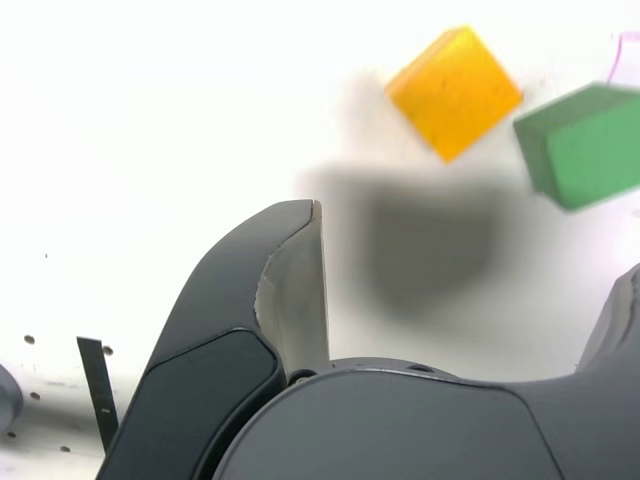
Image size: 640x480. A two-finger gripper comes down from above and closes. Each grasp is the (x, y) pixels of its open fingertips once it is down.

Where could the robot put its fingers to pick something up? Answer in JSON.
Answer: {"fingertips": [[393, 135], [499, 40]]}

